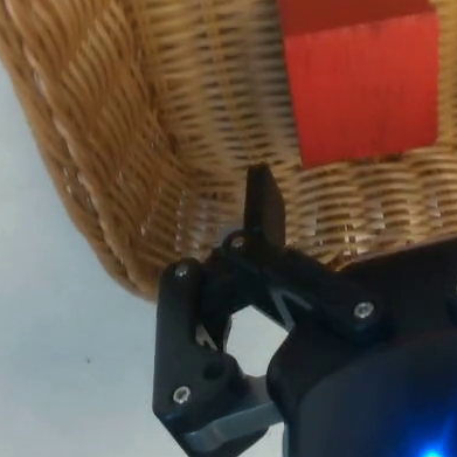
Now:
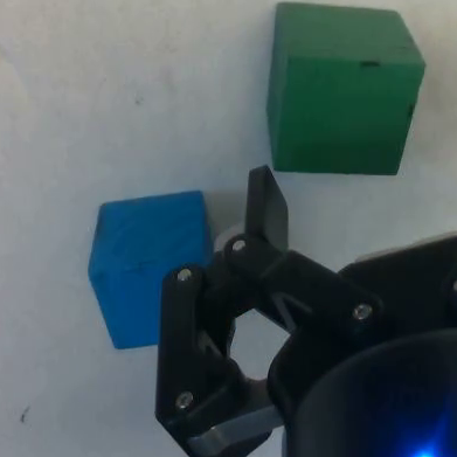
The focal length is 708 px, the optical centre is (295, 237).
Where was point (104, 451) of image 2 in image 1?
out of view
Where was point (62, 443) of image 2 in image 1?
out of view
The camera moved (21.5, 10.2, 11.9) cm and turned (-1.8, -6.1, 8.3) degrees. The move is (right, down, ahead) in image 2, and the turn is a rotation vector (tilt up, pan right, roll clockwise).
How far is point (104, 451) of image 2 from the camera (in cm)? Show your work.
Match in image 1: out of view, so can't triangulate
Estimated depth ≈ 45.9 cm
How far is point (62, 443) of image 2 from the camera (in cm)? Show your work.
Match in image 1: out of view, so can't triangulate
Estimated depth ≈ 44.9 cm
